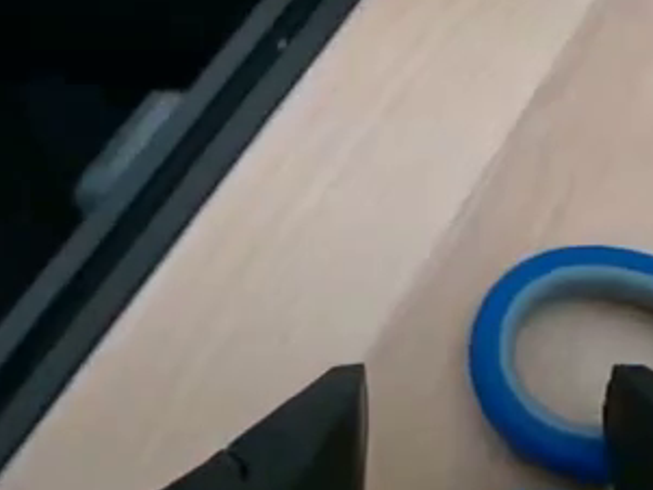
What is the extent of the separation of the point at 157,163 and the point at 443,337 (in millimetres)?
66

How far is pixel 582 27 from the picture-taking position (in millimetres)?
136

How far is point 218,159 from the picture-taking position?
0.463 feet

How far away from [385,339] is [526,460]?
3.1cm

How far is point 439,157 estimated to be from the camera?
132 mm

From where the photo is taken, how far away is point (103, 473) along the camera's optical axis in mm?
123

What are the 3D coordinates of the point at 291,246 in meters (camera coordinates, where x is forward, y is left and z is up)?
(0.131, 0.006, 0.000)

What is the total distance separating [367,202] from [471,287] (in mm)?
25

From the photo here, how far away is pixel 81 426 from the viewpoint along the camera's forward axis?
4.99 inches

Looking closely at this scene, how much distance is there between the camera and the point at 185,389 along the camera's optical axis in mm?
125

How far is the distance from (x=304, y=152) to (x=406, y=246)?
0.093 feet

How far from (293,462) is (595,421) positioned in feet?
0.196

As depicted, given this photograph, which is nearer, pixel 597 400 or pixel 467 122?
pixel 597 400

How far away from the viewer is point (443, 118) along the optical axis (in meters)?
0.135

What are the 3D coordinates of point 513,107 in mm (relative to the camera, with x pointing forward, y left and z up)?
(133, -36, 26)

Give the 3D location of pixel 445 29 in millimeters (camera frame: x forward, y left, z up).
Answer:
(143, -25, 44)

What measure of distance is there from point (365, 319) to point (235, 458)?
0.053 metres

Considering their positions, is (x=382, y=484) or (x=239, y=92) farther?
(x=239, y=92)

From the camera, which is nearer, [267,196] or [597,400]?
[597,400]

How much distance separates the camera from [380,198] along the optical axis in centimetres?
13.1

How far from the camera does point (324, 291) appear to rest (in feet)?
0.415
